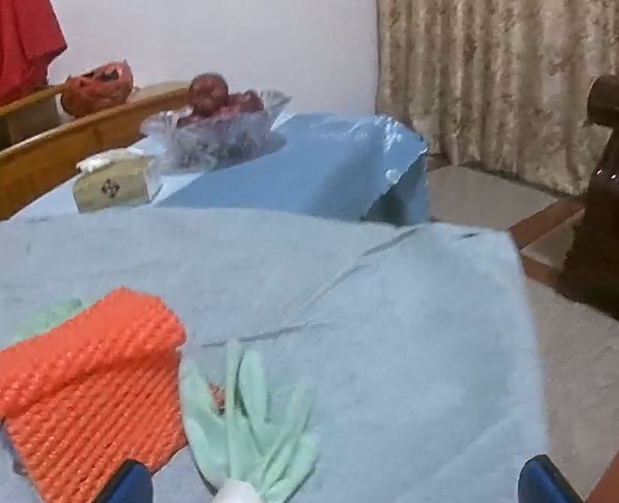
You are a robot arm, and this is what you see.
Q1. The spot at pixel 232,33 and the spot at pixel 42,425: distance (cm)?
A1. 200.4

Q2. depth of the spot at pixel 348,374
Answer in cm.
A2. 27.9

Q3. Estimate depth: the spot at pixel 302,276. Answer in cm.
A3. 38.7

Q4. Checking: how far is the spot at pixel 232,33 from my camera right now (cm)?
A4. 187.2

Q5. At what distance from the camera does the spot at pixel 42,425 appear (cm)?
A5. 19.0

